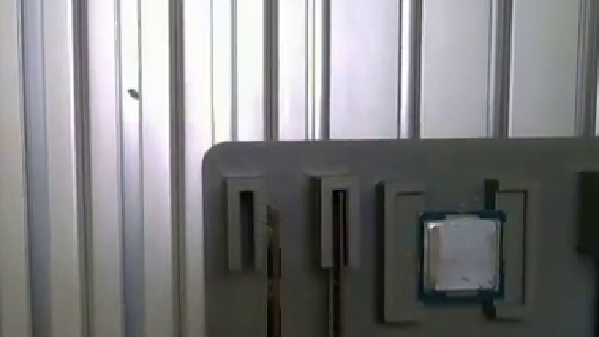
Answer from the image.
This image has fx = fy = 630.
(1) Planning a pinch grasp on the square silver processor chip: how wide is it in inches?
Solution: Somewhere near 1.3 in.
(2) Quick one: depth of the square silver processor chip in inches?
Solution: It's about 9.9 in away.
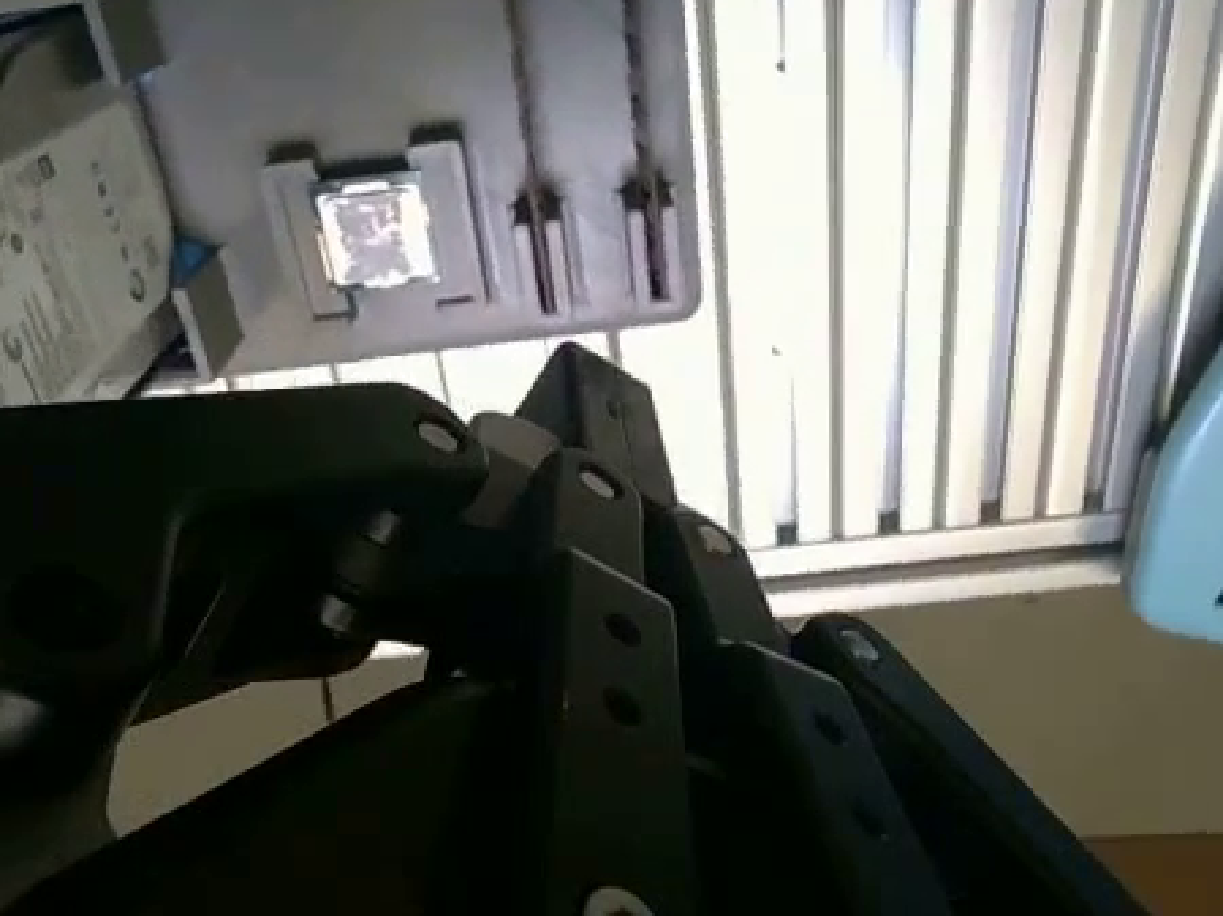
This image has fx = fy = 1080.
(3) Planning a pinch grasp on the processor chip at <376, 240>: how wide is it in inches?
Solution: Somewhere near 1.4 in.
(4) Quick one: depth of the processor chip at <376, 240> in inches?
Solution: It's about 13.6 in away.
